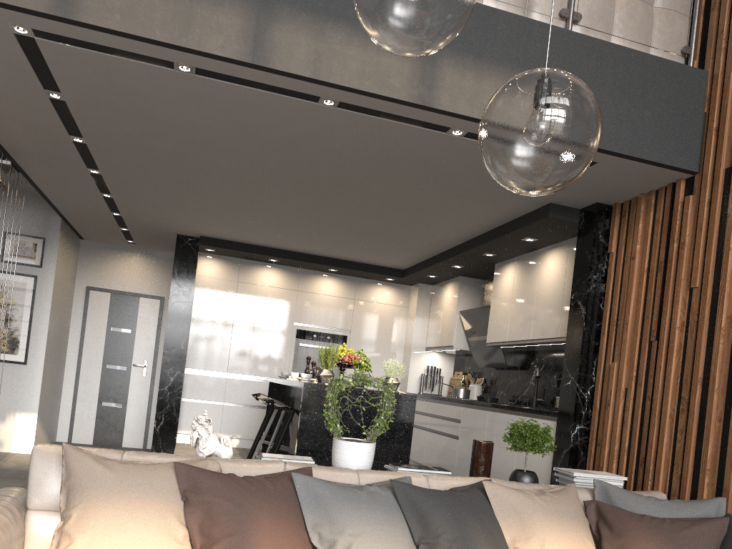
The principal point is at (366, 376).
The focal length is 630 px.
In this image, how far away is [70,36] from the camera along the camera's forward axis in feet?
9.61

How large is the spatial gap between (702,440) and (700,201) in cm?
138

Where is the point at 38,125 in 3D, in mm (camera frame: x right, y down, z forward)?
(-2173, -1663, 4148)

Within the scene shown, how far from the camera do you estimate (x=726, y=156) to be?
3.50 m

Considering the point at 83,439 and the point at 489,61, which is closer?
the point at 489,61

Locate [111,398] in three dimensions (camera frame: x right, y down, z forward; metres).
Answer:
(-3.35, 0.29, 8.25)

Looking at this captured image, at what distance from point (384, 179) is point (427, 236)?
1548mm

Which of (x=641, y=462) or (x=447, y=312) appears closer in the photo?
(x=641, y=462)

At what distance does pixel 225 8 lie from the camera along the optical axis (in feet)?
9.68

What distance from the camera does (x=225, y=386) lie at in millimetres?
7607

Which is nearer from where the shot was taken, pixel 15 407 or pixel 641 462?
pixel 641 462

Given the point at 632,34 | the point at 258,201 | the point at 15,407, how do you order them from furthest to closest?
the point at 15,407 > the point at 258,201 > the point at 632,34

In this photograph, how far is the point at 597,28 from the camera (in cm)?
357

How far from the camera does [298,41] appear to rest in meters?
3.04

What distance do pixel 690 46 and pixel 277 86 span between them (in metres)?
2.50

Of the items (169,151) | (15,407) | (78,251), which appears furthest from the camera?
(78,251)

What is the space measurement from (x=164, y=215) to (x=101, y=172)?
1234 millimetres

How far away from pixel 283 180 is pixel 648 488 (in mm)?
3307

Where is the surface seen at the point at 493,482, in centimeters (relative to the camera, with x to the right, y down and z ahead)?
(59, 49, 291)

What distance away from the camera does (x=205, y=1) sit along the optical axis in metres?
2.92

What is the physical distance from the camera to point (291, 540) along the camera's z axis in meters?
2.27

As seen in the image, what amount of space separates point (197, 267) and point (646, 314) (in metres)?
5.26

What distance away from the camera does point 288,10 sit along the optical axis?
119 inches
